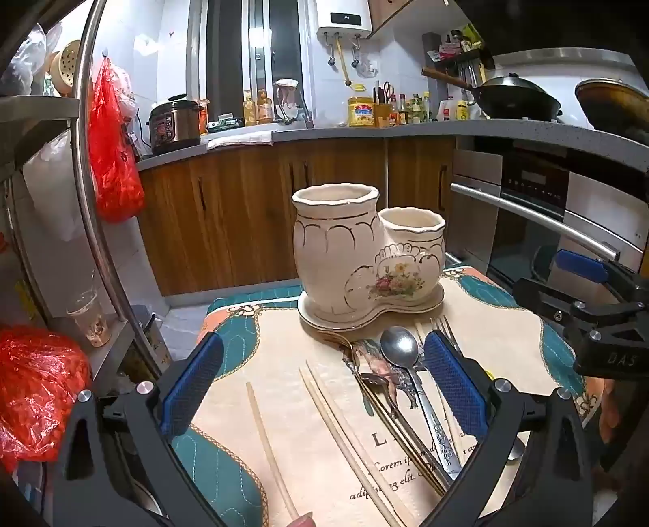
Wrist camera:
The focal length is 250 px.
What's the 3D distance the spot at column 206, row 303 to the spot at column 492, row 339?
1274 millimetres
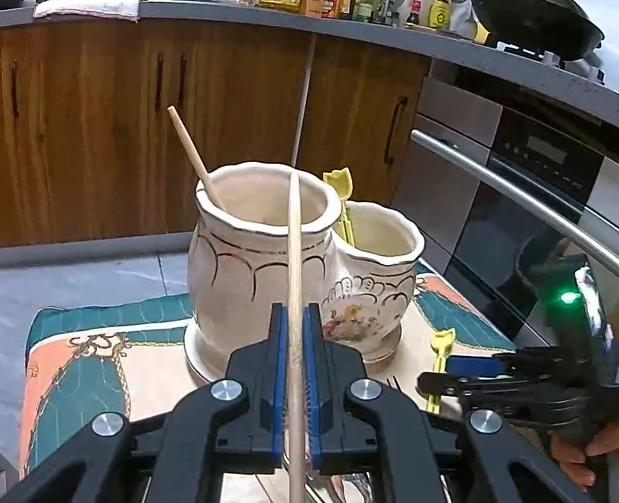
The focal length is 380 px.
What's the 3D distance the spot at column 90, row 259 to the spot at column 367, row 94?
956 millimetres
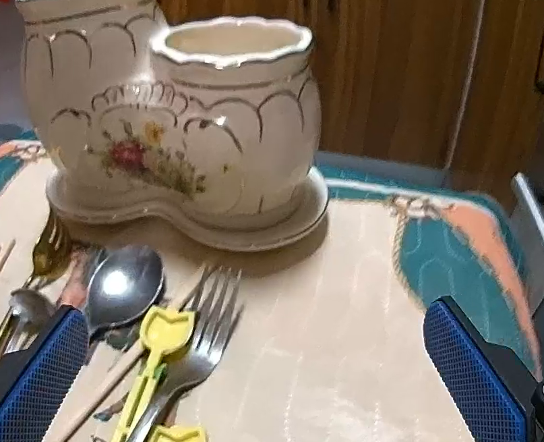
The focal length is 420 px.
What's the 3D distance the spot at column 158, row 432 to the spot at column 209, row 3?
1050 millimetres
